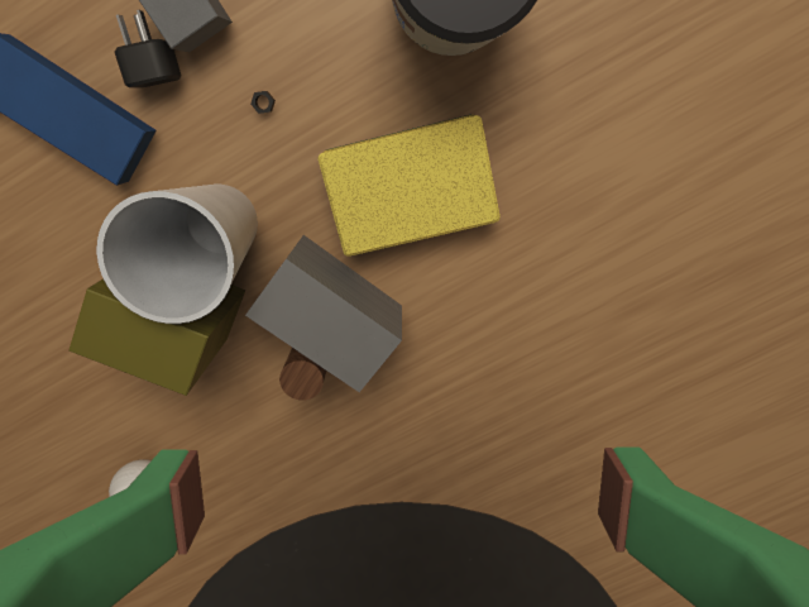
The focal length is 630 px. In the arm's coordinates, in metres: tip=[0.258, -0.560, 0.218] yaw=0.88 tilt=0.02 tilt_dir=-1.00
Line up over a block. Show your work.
Block: at (330, 314)
Spot straight below the gripper: (403, 246)
Offset right in the image ≈ -0.044 m
Offset up in the image ≈ -0.026 m
Image right, in the arm's axes = (cos(yaw), sin(yaw)) = (cos(0.88), sin(0.88)) = (0.637, 0.771)
Image up, in the arm's axes = (-sin(yaw), cos(yaw)) = (-0.771, 0.637)
Move = offset right × image right + offset up × image up = -0.044 × (0.637, 0.771) + (-0.026) × (-0.771, 0.637) = (-0.008, -0.050) m
Goal = tip + move = (0.258, -0.560) + (-0.008, -0.050) = (0.250, -0.610) m
Length of the move = √((-0.008)² + (-0.050)²) = 0.051 m
Lined up before the move (within 0.02 m)? 0.051 ≥ 0.02, so no
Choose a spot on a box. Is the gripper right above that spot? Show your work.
Box: at (152, 339)
Spot straight below the gripper: (403, 246)
Offset right in the image ≈ -0.142 m
Offset up in the image ≈ -0.033 m
Image right, in the arm's axes = (cos(yaw), sin(yaw)) = (cos(0.88), sin(0.88)) = (0.637, 0.771)
Image up, in the arm's axes = (-sin(yaw), cos(yaw)) = (-0.771, 0.637)
Move = offset right × image right + offset up × image up = -0.142 × (0.637, 0.771) + (-0.033) × (-0.771, 0.637) = (-0.065, -0.131) m
Goal = tip + move = (0.258, -0.560) + (-0.065, -0.131) = (0.193, -0.691) m
Length of the move = √((-0.065)² + (-0.131)²) = 0.146 m
Lined up (within 0.02 m)? 0.146 ≥ 0.02, so no
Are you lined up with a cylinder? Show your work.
Cylinder: at (301, 377)
Spot straight below the gripper: (403, 246)
Offset right in the image ≈ -0.063 m
Offset up in the image ≈ -0.068 m
Image right, in the arm's axes = (cos(yaw), sin(yaw)) = (cos(0.88), sin(0.88)) = (0.637, 0.771)
Image up, in the arm's axes = (-sin(yaw), cos(yaw)) = (-0.771, 0.637)
Move = offset right × image right + offset up × image up = -0.063 × (0.637, 0.771) + (-0.068) × (-0.771, 0.637) = (0.012, -0.092) m
Goal = tip + move = (0.258, -0.560) + (0.012, -0.092) = (0.270, -0.652) m
Length of the move = √(0.012² + (-0.092)²) = 0.093 m
Lined up (within 0.02 m)? 0.093 ≥ 0.02, so no
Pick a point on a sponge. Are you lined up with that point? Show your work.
Sponge: at (410, 185)
Spot straight below the gripper: (403, 246)
Offset right in the image ≈ 0.004 m
Offset up in the image ≈ 0.045 m
Image right, in the arm's axes = (cos(yaw), sin(yaw)) = (cos(0.88), sin(0.88)) = (0.637, 0.771)
Image up, in the arm's axes = (-sin(yaw), cos(yaw)) = (-0.771, 0.637)
Move = offset right × image right + offset up × image up = 0.004 × (0.637, 0.771) + 0.045 × (-0.771, 0.637) = (-0.032, 0.032) m
Goal = tip + move = (0.258, -0.560) + (-0.032, 0.032) = (0.226, -0.528) m
Length of the move = √((-0.032)² + 0.032²) = 0.045 m
Lined up (within 0.02 m)? 0.045 ≥ 0.02, so no
